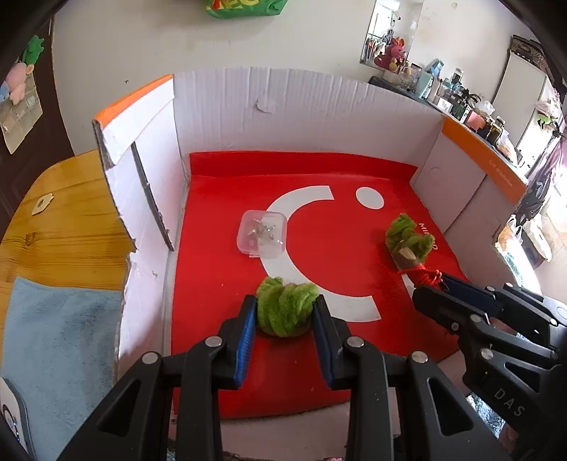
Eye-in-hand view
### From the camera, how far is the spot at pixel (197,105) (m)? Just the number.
0.141

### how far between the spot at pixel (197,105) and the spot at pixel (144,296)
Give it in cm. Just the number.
14.9

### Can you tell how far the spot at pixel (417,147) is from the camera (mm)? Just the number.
198

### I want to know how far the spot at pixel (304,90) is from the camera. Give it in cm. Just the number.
15.0

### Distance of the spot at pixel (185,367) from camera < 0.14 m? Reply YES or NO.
YES

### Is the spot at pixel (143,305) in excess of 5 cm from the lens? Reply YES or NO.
YES

